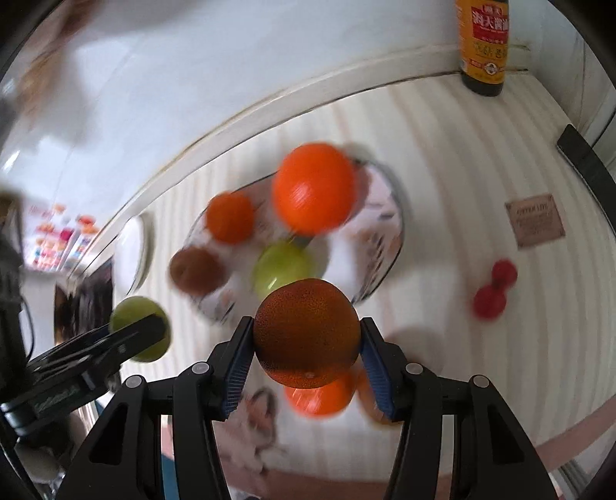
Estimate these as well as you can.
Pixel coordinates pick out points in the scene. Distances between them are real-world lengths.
Q: how far apart the spot at <312, 77> and the spot at <365, 193>
A: Between the spot at <312, 77> and the spot at <365, 193>, the distance is 0.173 metres.
Q: Tell me the distance from the viewpoint to the spot at <365, 193>.
A: The estimated depth of the spot at <365, 193> from the camera is 0.225 metres.
Q: Find the distance between the spot at <338, 399> and the camera.
A: The distance from the camera to the spot at <338, 399> is 0.167 metres.
